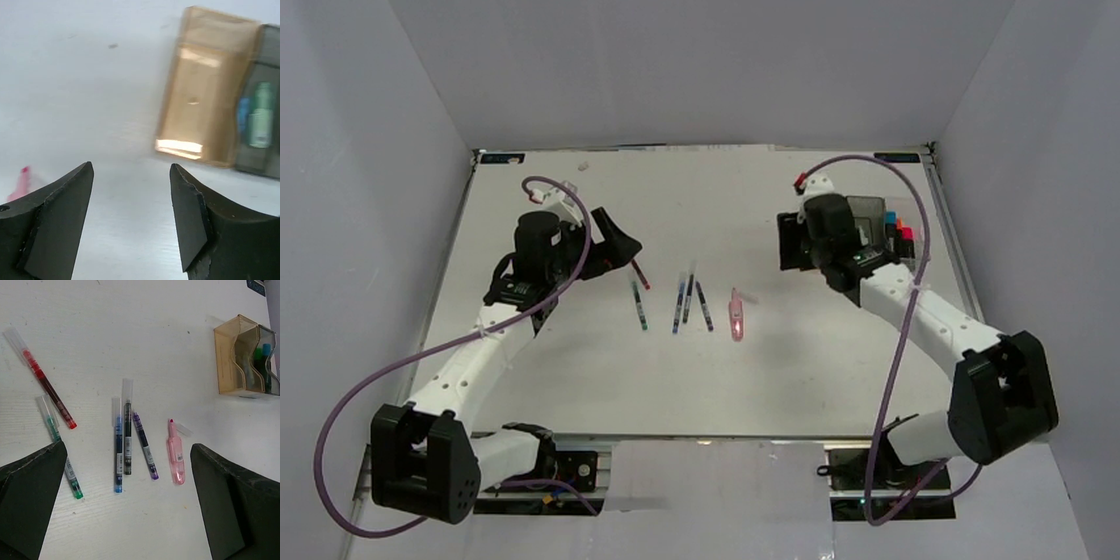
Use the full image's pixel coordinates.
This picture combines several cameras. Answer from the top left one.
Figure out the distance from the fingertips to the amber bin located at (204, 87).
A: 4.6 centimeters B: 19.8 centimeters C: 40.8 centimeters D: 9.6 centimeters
B
